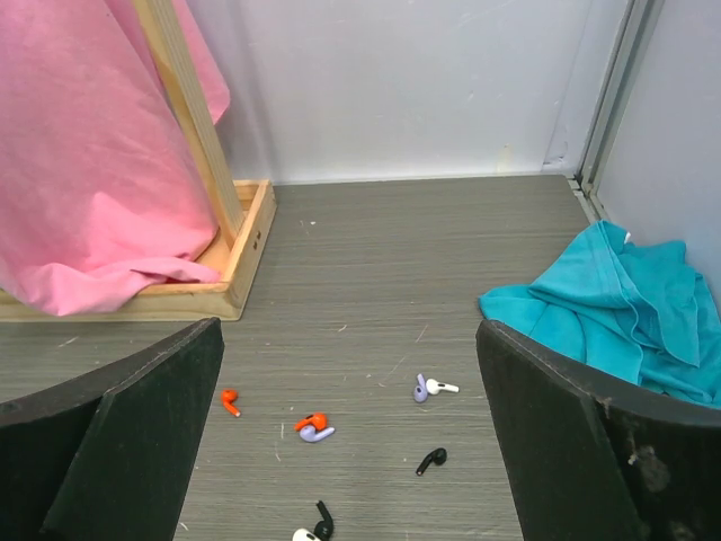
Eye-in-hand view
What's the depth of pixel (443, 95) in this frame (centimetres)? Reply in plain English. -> The camera is separated from pixel (443, 95) by 65.4 cm.
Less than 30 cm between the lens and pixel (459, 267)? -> no
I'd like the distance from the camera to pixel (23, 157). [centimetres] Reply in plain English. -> Seen from the camera, pixel (23, 157) lies at a depth of 45.6 cm.
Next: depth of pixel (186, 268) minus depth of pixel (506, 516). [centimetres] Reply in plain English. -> Behind pixel (506, 516), at a greater camera distance, sits pixel (186, 268), by 17.1 cm.
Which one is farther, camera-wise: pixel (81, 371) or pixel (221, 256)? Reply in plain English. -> Ranking pixel (81, 371) and pixel (221, 256) by depth, the farther comes out as pixel (221, 256).
